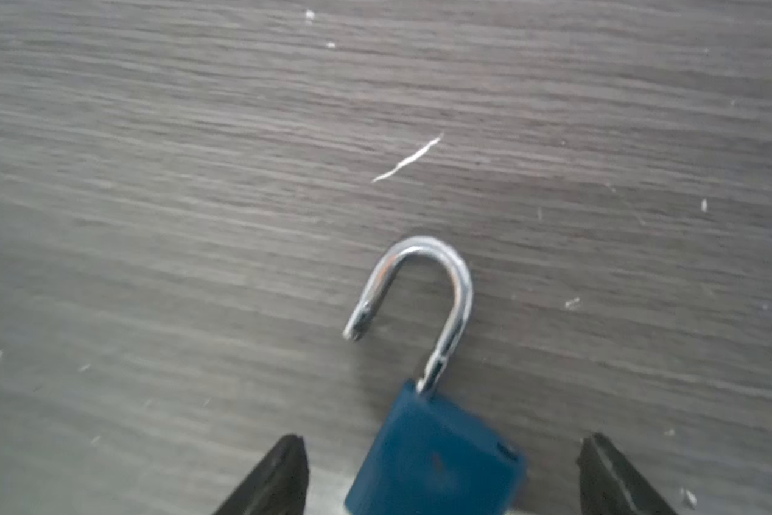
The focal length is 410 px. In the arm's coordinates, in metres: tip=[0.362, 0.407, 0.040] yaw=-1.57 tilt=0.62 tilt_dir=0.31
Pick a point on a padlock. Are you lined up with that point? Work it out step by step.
Padlock: at (441, 477)
Going straight down, the gripper lands at: (447, 440)
Offset right in the image ≈ -0.002 m
Offset up in the image ≈ -0.009 m
Image right, in the arm's axes = (cos(yaw), sin(yaw)) = (cos(-1.57), sin(-1.57)) = (0.001, -1.000)
Image up, in the arm's axes = (-sin(yaw), cos(yaw)) = (1.000, 0.001)
Move = offset right · image right + offset up · image up = -0.002 · (0.001, -1.000) + (-0.009) · (1.000, 0.001) = (-0.009, 0.002) m
New position = tip + move = (0.362, 0.407) + (-0.009, 0.002) = (0.353, 0.409) m
Distance to move = √((-0.009)² + 0.002²) = 0.009 m
Lined up (within 0.02 m)? 0.009 < 0.02, so yes
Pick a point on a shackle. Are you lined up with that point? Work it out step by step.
Shackle: at (420, 245)
Going straight down, the gripper lands at: (447, 440)
Offset right in the image ≈ -0.010 m
Offset up in the image ≈ 0.046 m
Image right, in the arm's axes = (cos(yaw), sin(yaw)) = (cos(-1.57), sin(-1.57)) = (0.001, -1.000)
Image up, in the arm's axes = (-sin(yaw), cos(yaw)) = (1.000, 0.001)
Move = offset right · image right + offset up · image up = -0.010 · (0.001, -1.000) + 0.046 · (1.000, 0.001) = (0.046, 0.010) m
New position = tip + move = (0.362, 0.407) + (0.046, 0.010) = (0.408, 0.417) m
Distance to move = √(0.046² + 0.010²) = 0.047 m
Lined up (within 0.02 m)? 0.047 ≥ 0.02, so no
